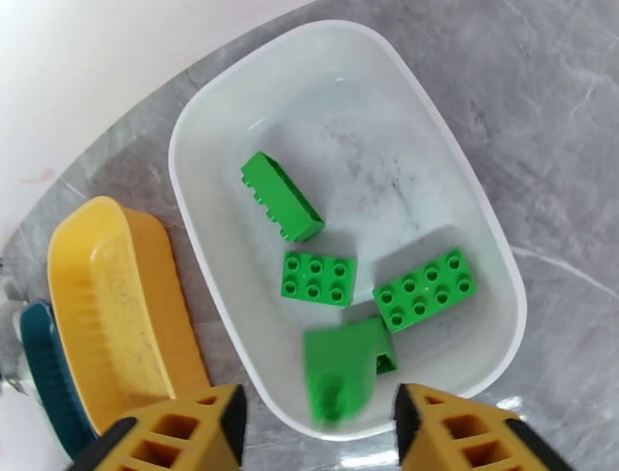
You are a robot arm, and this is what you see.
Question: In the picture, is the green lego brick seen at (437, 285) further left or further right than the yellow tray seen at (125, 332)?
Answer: Right

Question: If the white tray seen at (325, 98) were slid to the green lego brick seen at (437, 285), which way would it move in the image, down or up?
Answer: Down

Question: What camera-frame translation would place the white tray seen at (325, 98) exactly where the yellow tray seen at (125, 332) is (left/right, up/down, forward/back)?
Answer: 20.9 cm to the left, 20.6 cm down and 5.5 cm forward

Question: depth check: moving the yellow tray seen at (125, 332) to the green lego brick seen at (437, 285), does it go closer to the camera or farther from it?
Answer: Closer

